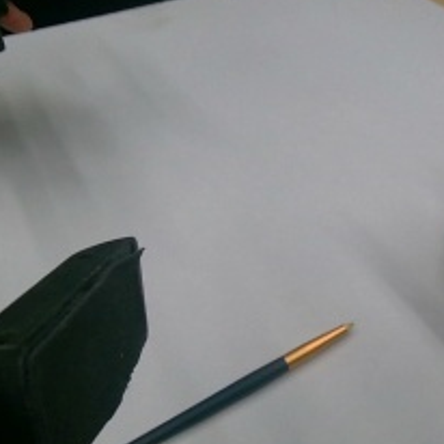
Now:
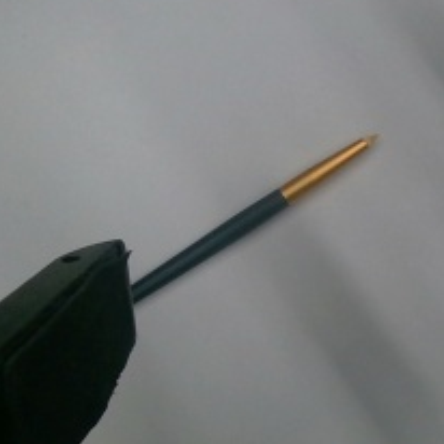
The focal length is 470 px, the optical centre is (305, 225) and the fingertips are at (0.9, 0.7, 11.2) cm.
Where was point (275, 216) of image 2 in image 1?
[276, 380]
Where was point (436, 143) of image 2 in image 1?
[396, 331]
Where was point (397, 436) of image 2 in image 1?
out of view
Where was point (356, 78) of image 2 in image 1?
[337, 289]
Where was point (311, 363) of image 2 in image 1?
out of view
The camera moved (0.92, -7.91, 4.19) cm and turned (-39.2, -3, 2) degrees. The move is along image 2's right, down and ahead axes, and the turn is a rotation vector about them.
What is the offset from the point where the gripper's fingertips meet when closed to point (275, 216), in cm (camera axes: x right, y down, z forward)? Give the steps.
Match in image 1: (276, 380)
Lens distortion: small
Corrected for the turn = (276, 380) rotated by (39.2, 3, -2) degrees = (301, 46)
Shift in y = 46 − 216 = -170 px
Pixels from centre = 46 − 225 = -179 px
Depth = (focal length × move down − pixels from centre × move ahead) / shift = (470 × (-7.91) − (-179) × 4.19) / (-170) = (-3717.7 − (-750.01)) / (-170) = -2967.69 / (-170) = 17.5 cm
Right of the camera = (x − centre x) × depth / focal length = (275 − 305) × 17.5 / 470 = -1.1 cm
Down from the camera = (y − centre y) × depth / focal length = (216 − 225) × 17.5 / 470 = -0.3 cm
From the fingertips = (right, down, depth) − fingertips = (-1.1, -0.3, 17.5) − (0.9, 0.7, 11.2) = (-2.0, -1.0, 6.3) cm
Would the fingertips close on that exact spot? no
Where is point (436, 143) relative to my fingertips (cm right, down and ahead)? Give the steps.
Match in image 1: (396, 331)
Lens distortion: small
Corrected for the turn = (396, 331) rotated by (39.2, 3, -2) degrees = (430, -14)
Shift in y = -14 − 143 = -157 px
Pixels from centre = -14 − 225 = -239 px
Depth = (focal length × move down − pixels from centre × move ahead) / shift = (470 × (-7.91) − (-239) × 4.19) / (-157) = (-3717.7 − (-1001.41)) / (-157) = -2716.29 / (-157) = 17.3 cm
Right of the camera = (x − centre x) × depth / focal length = (436 − 305) × 17.3 / 470 = 4.8 cm
Down from the camera = (y − centre y) × depth / focal length = (143 − 225) × 17.3 / 470 = -3.0 cm
From the fingertips = (right, down, depth) − fingertips = (4.8, -3.0, 17.3) − (0.9, 0.7, 11.2) = (3.9, -3.7, 6.1) cm
Would the fingertips close on that exact spot? no
